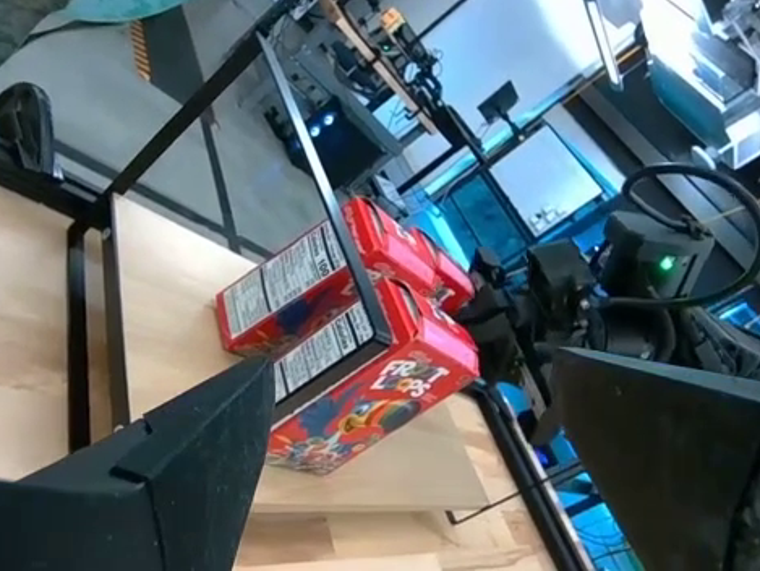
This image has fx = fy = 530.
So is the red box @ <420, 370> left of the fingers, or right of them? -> right
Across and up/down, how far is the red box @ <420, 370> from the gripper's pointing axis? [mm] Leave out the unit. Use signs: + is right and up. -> 19, -76
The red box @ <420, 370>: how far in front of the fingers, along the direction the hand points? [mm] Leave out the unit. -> 136
